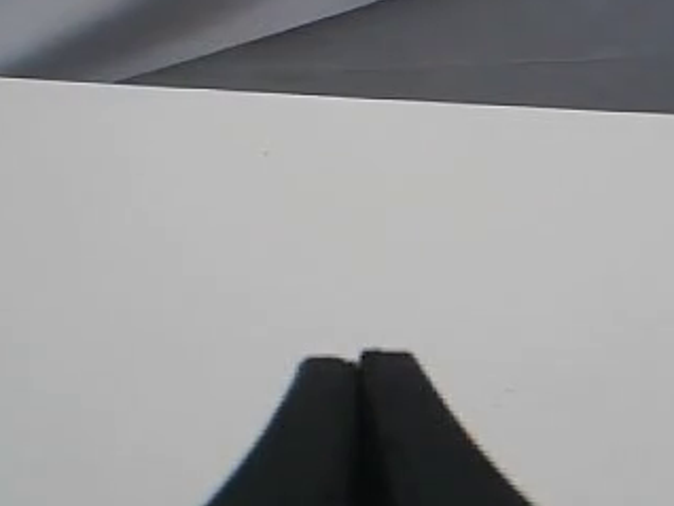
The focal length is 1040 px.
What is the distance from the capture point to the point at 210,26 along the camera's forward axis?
43.77 inches

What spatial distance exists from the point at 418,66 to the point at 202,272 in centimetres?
67.0

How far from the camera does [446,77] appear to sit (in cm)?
112.3

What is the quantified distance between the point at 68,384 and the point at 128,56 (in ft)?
2.478

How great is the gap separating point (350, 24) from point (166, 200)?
23.38 inches

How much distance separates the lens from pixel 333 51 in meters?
1.118

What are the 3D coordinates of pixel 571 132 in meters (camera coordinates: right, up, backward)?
(0.142, 0.073, -0.629)

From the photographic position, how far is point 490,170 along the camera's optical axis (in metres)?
0.590

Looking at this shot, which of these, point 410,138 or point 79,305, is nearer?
point 79,305

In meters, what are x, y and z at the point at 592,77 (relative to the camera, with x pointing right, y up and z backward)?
(0.274, 0.189, -1.108)

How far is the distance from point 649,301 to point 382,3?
26.43 inches

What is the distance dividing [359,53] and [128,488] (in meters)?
0.797

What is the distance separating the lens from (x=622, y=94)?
3.653 feet

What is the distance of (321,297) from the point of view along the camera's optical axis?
0.486 meters

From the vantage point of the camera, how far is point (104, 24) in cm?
110.6

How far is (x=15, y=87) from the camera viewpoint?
68.0 cm

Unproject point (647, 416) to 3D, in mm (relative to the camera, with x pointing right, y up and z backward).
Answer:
(124, -65, -421)

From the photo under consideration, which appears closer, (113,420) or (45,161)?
(113,420)

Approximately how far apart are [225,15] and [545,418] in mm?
781

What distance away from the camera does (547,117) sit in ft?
2.128

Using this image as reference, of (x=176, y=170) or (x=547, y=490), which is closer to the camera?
(x=547, y=490)
